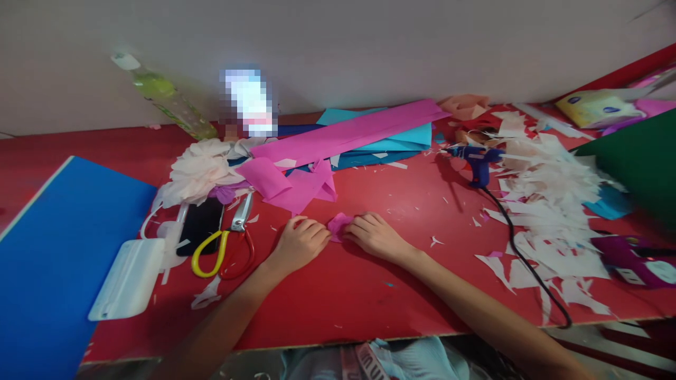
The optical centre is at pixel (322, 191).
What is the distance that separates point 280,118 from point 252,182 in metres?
0.25

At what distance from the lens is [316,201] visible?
0.36m

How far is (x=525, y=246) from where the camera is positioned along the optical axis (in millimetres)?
313

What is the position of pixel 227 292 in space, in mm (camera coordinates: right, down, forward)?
(-163, 229, 284)

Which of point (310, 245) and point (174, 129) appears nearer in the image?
point (310, 245)

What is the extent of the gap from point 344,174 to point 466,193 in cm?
27.4

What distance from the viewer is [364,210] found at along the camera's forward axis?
13.57 inches

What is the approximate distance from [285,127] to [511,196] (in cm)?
55.9

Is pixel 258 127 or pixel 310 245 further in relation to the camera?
pixel 258 127

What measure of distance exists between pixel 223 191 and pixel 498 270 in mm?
568

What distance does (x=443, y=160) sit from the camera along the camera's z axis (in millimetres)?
405

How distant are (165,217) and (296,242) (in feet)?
1.04

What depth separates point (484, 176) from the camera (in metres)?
0.34

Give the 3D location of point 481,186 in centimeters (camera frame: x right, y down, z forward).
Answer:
(33.7, -1.7, 35.1)

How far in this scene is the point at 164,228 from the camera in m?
0.33

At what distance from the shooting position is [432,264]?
261 mm

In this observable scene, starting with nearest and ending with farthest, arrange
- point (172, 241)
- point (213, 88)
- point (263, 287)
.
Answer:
point (263, 287) → point (172, 241) → point (213, 88)

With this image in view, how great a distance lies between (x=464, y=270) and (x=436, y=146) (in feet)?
1.21

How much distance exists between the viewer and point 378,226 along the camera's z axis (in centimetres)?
28.6

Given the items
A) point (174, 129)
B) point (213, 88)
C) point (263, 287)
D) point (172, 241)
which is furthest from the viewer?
point (174, 129)

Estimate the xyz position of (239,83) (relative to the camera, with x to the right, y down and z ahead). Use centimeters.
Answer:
(-19.3, -33.4, 38.4)

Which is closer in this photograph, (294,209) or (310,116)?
(294,209)

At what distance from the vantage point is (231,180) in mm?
367
